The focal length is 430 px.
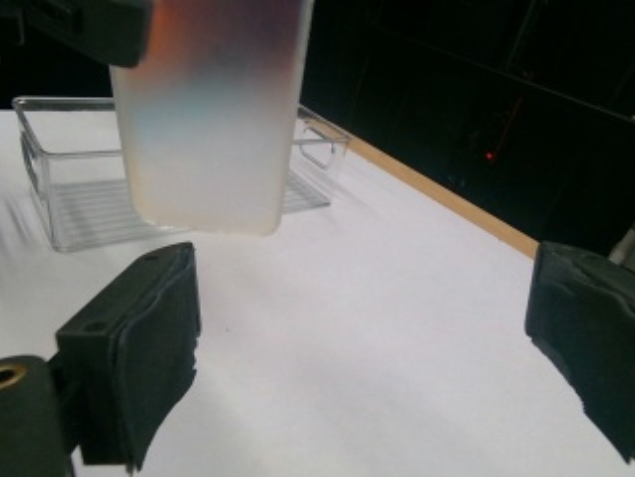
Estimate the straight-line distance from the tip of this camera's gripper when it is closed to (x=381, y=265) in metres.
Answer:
0.263

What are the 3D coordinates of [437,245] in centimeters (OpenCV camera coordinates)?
(11.9, 0.7, 42.4)

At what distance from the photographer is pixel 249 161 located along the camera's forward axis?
19.2cm

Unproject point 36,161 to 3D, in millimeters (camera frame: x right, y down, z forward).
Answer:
(-182, -50, 281)

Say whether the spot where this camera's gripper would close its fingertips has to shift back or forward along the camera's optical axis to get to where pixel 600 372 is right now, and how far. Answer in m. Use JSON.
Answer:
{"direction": "back", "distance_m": 0.039}

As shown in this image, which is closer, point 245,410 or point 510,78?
point 245,410

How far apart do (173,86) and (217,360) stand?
0.154m

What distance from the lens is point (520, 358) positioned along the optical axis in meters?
0.309

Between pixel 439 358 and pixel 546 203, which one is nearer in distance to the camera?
pixel 439 358

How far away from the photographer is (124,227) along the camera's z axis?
1.090 feet

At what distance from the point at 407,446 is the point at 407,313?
112mm

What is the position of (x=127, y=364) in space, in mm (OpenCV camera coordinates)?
(-27, 18, 61)

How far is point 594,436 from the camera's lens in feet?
0.862

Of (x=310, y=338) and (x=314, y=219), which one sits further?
(x=314, y=219)

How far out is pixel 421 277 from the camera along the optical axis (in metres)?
0.371

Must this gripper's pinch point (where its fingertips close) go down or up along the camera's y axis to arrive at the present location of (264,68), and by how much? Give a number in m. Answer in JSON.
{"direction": "up", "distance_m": 0.071}

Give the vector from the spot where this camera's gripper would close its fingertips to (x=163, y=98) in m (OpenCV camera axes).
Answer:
(-0.071, -0.061, 0.057)

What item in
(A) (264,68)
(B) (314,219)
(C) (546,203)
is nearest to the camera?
(A) (264,68)

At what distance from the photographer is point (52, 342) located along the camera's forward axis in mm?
236

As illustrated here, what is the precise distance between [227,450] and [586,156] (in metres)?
1.749

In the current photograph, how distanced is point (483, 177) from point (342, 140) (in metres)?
1.817

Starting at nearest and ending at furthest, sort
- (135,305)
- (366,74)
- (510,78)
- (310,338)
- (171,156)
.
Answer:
1. (135,305)
2. (171,156)
3. (310,338)
4. (510,78)
5. (366,74)

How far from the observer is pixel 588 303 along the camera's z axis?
7.6 centimetres

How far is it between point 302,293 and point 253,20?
204mm

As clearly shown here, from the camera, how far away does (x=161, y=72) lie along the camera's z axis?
16.3cm

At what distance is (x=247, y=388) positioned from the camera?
239 mm

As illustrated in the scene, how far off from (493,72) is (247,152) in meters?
1.117
